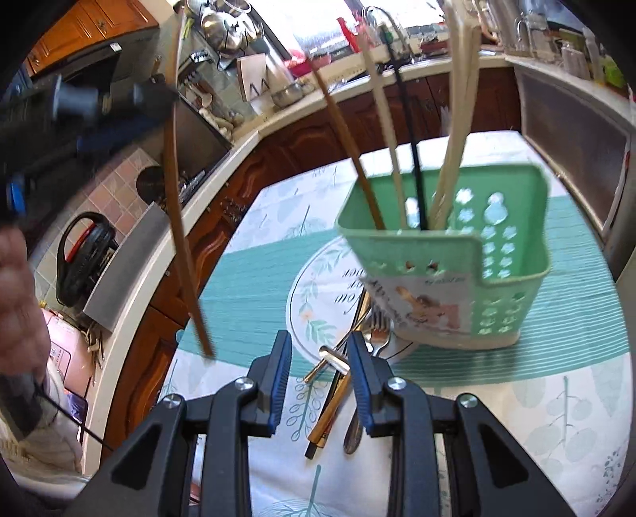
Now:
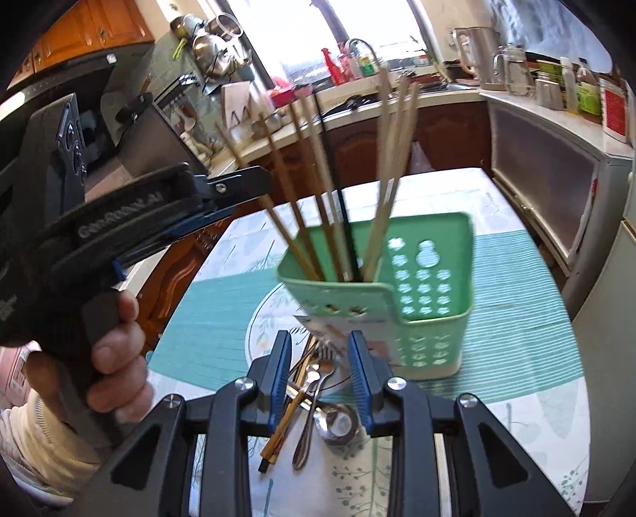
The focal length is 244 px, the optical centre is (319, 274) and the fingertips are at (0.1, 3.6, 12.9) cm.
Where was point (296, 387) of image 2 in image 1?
[347, 360]
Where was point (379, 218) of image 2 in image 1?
[451, 165]
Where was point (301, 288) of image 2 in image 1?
[367, 243]
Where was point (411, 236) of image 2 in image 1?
[480, 187]
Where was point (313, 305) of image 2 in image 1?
[381, 263]
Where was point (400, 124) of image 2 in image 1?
[469, 70]
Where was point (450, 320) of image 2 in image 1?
[527, 280]
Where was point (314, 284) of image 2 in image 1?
[385, 236]
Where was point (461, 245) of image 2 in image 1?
[529, 201]
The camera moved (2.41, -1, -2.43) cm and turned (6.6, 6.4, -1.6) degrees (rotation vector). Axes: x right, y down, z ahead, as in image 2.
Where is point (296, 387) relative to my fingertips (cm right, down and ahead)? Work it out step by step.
Same point in image 1: (347, 360)
Lens distortion: too large to triangulate
Depth by eye ~ 24.5 cm
Right of the camera ~ -2.5 cm
Down from the camera ~ 12.2 cm
From the fingertips = (right, down, depth) - fingertips = (-2.5, 12.2, 24.5) - (0.1, 3.6, 12.9) = (-2.6, 8.6, 11.6) cm
Would the fingertips close on that exact spot? no
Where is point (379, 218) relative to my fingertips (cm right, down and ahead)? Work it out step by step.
Same point in image 1: (451, 165)
Lens distortion: too large to triangulate
Depth by eye ~ 15.3 cm
Right of the camera ~ 3.9 cm
Down from the camera ~ -3.6 cm
From the fingertips = (right, down, depth) - fingertips = (3.9, -3.6, 15.3) - (0.1, 3.6, 12.9) = (3.8, -7.2, 2.4) cm
Would the fingertips close on that exact spot? no
